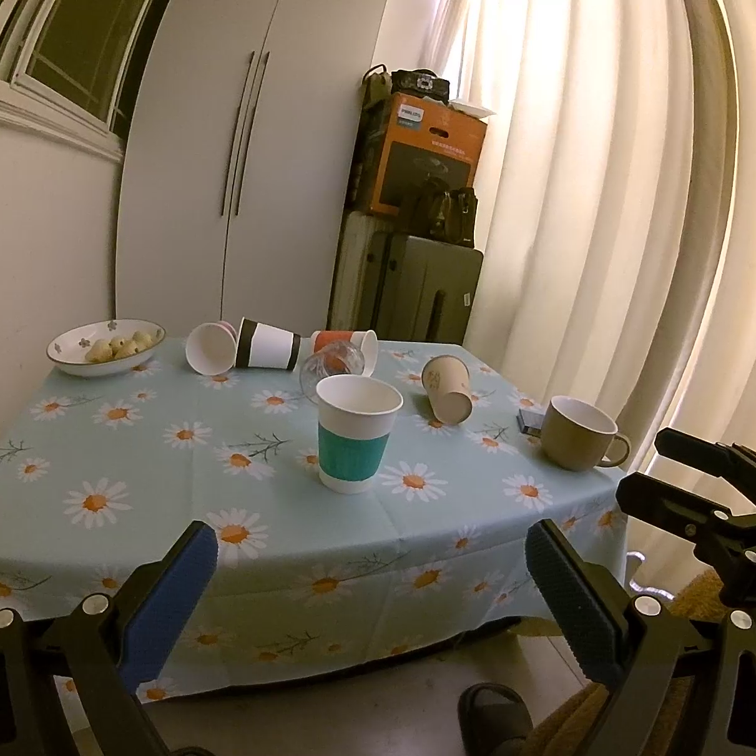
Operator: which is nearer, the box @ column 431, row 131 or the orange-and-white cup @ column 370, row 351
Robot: The orange-and-white cup
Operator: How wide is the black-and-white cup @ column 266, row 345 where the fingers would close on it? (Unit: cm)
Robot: 6.3 centimetres
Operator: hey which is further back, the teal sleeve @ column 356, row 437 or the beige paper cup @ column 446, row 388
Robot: The beige paper cup
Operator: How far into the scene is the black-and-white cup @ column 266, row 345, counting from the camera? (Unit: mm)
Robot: 526 millimetres
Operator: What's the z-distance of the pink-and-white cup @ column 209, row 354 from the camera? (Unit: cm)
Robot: 50.3 centimetres
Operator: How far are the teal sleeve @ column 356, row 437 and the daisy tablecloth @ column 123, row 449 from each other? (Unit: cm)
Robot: 24.3 centimetres
